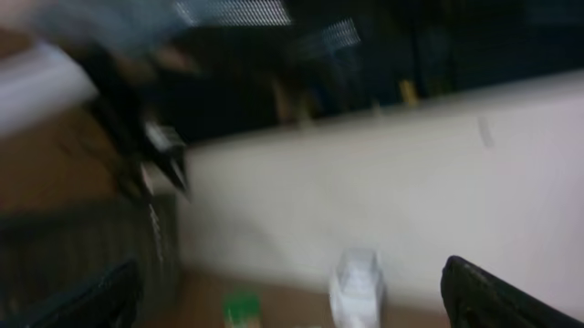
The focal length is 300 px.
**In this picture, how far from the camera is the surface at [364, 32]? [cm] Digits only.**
66.7

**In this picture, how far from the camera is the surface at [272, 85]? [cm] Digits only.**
79.9

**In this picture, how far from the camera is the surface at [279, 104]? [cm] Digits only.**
79.3

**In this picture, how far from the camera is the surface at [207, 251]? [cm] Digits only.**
96.2

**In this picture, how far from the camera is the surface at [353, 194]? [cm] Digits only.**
67.7

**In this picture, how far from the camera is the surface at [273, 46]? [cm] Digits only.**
78.5

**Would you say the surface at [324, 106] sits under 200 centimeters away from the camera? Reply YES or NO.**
YES

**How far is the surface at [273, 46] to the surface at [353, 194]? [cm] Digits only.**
44.1

